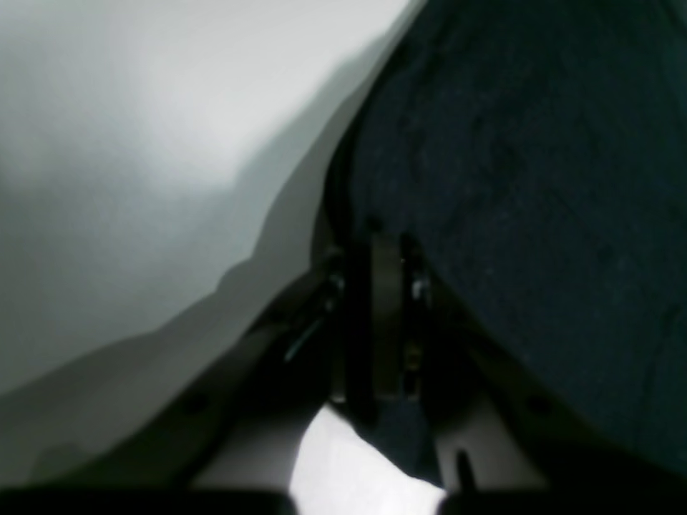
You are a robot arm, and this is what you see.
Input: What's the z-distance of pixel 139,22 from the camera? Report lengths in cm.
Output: around 11.8 cm
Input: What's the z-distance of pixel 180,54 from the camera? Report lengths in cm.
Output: around 12.2 cm
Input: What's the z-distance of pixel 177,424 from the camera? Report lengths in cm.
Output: around 5.9 cm
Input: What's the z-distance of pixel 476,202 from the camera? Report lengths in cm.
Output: around 15.5 cm
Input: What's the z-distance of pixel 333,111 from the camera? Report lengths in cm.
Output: around 13.6 cm
